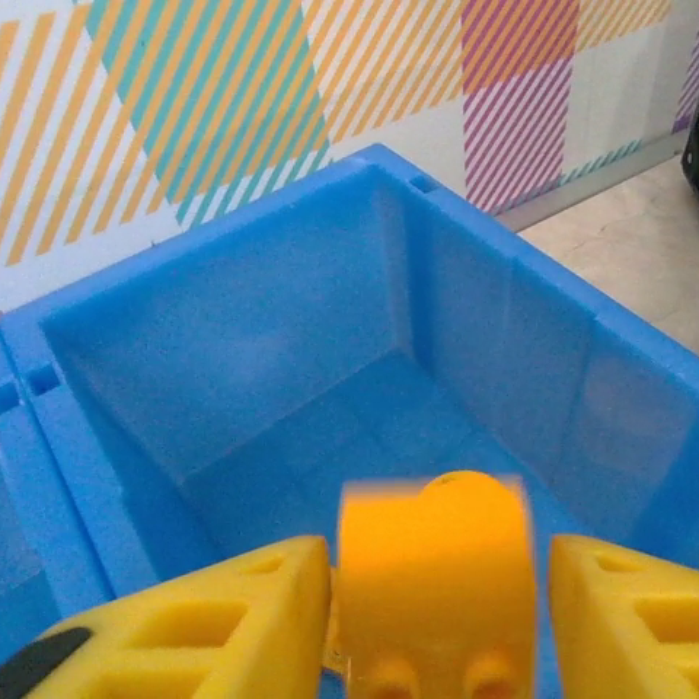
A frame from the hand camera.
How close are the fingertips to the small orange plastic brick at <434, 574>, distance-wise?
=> 0.8 cm
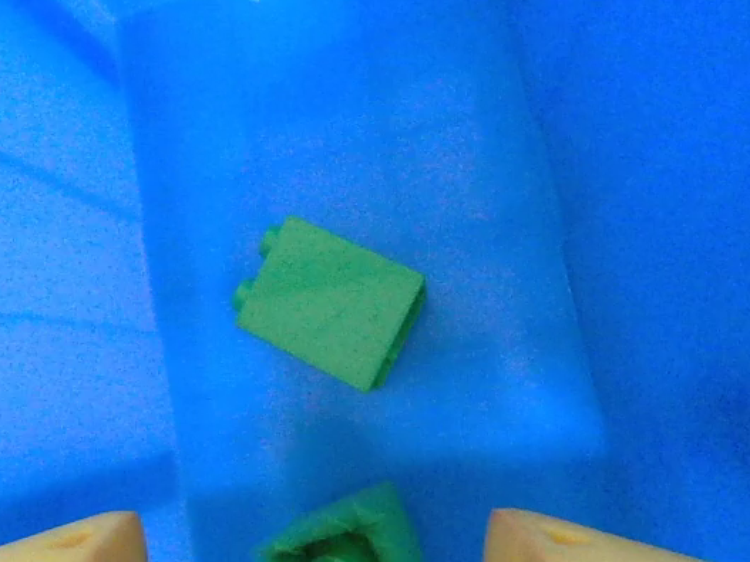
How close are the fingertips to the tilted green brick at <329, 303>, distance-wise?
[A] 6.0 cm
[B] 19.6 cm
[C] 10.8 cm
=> [A]
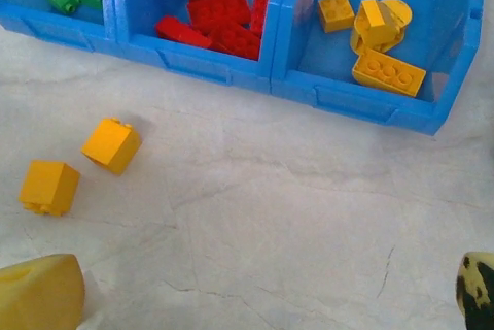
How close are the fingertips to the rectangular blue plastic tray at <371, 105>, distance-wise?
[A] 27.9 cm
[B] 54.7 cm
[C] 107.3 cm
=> [A]
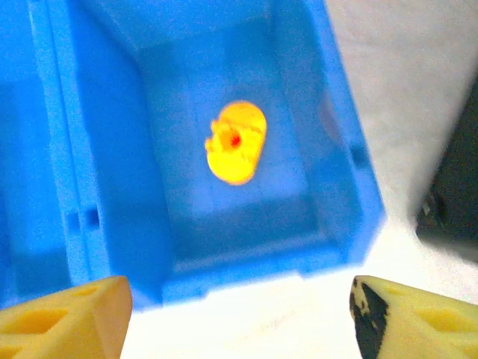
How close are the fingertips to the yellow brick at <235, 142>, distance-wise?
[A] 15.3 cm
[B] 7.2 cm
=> [A]
